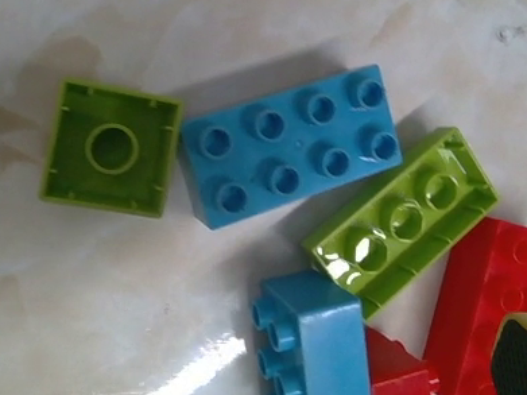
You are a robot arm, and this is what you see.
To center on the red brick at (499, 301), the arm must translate right.
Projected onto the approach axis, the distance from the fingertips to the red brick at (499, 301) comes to 64 mm.
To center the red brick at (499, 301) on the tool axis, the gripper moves 88 mm to the right and 51 mm down.
